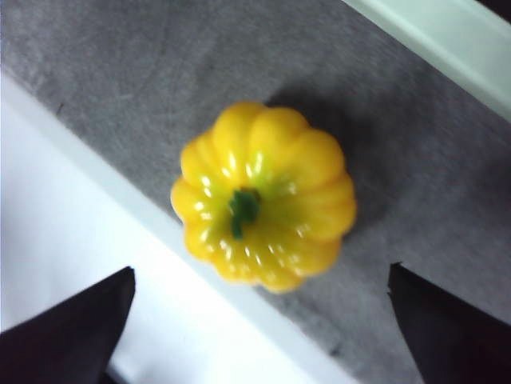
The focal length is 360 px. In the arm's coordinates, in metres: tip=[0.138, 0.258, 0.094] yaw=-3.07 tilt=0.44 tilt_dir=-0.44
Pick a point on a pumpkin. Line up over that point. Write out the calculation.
Pumpkin: pixel (266, 198)
Where the gripper would land: (280, 261)
Gap right in the picture ≈ -0.006 m
Gap up in the picture ≈ 0.024 m
Picture right, in the arm's axes = (cos(yaw), sin(yaw)) = (cos(-3.07), sin(-3.07)) = (-0.997, -0.072)
Picture up, in the arm's axes = (-sin(yaw), cos(yaw)) = (0.072, -0.997)
Move = gap right × picture right + gap up × picture up = -0.006 × (-0.997, -0.072) + 0.024 × (0.072, -0.997) = (0.008, -0.023) m
Goal = tip + move = (0.138, 0.258) + (0.008, -0.023) = (0.146, 0.235) m
Distance to move = √(0.008² + (-0.023)²) = 0.024 m
Lined up before the move (within 0.02 m)? 0.024 ≥ 0.02, so no
